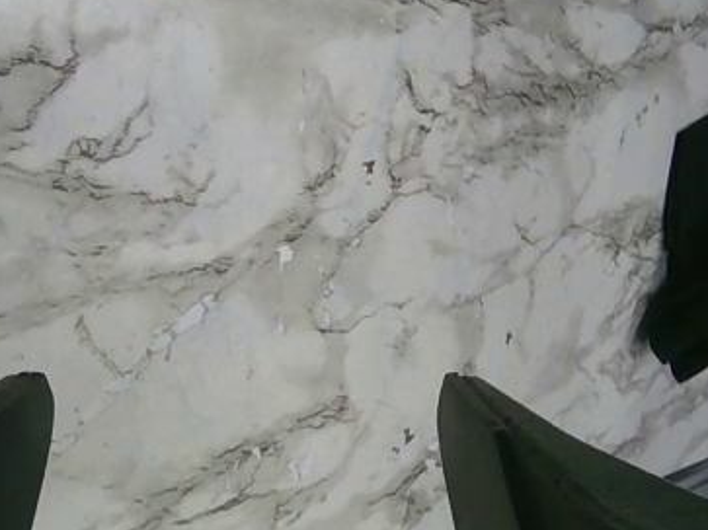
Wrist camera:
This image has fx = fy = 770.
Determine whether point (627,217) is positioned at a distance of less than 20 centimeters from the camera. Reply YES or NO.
NO

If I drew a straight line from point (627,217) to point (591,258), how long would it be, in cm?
Close to 3.8 centimeters.

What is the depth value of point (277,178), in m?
Maybe 0.250 meters.

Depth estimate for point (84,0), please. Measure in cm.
Somewhere near 18.6 centimeters.

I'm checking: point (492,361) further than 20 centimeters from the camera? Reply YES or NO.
YES

